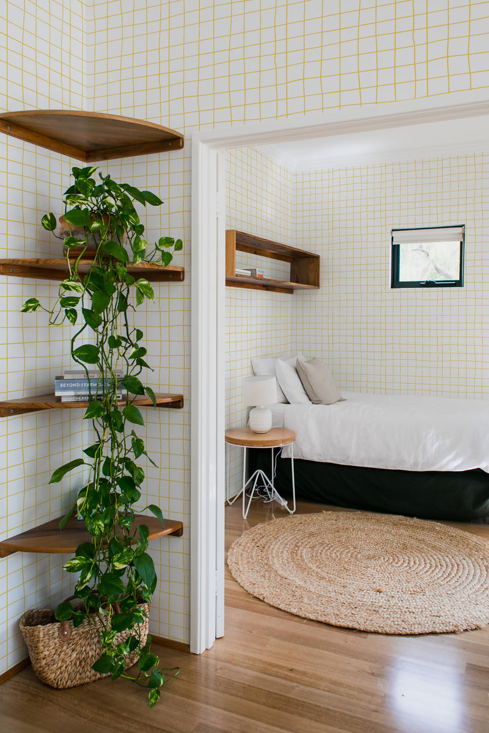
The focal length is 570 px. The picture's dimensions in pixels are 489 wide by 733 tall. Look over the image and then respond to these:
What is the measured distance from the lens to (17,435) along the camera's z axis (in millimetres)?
2174

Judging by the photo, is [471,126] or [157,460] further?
[471,126]

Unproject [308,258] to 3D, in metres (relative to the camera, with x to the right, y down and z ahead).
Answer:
(0.60, -1.02, 5.37)

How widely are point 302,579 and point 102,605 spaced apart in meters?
1.10

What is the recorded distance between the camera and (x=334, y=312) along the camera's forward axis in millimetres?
5520

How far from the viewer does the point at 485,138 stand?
475cm

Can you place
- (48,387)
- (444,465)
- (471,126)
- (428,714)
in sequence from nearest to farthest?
(428,714) → (48,387) → (444,465) → (471,126)

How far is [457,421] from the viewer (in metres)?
3.79

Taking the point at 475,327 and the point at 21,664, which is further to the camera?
the point at 475,327

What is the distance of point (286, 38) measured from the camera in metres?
2.06

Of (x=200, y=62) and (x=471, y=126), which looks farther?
(x=471, y=126)

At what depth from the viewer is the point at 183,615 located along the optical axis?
2334 millimetres

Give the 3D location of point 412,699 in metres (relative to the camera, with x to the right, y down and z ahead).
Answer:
(0.60, 1.18, 2.03)

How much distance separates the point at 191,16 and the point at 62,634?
2.36 metres

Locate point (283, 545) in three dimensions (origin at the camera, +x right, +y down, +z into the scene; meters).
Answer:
(0.23, 1.05, 3.36)

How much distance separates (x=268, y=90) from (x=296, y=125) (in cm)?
18

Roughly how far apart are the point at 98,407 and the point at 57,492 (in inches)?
25.0

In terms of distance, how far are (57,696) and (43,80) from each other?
2.28 m

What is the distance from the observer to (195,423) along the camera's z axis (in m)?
2.26

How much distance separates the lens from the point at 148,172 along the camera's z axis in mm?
2318

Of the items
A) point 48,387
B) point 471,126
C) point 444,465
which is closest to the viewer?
point 48,387

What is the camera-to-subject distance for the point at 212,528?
2338 millimetres

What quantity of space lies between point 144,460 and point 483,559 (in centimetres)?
203
